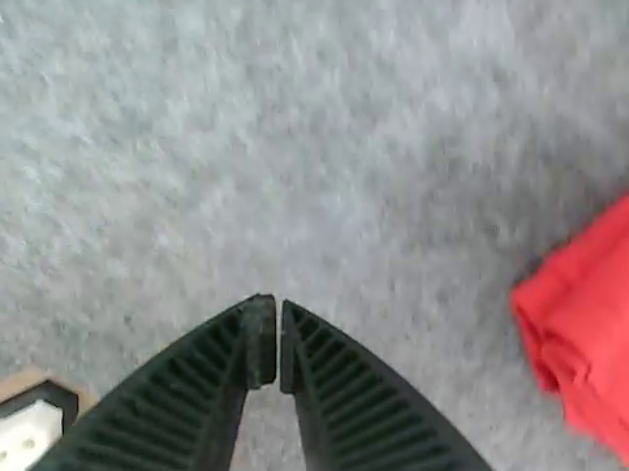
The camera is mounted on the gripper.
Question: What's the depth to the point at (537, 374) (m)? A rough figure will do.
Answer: 0.23

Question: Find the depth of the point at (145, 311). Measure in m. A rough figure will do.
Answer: 0.22

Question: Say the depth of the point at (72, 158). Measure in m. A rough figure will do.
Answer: 0.20

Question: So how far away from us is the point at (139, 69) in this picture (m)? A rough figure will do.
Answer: 0.19

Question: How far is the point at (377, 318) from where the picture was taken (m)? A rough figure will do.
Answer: 0.23

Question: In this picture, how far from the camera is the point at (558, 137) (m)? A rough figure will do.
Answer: 0.21

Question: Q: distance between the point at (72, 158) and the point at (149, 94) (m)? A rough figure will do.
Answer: 0.03

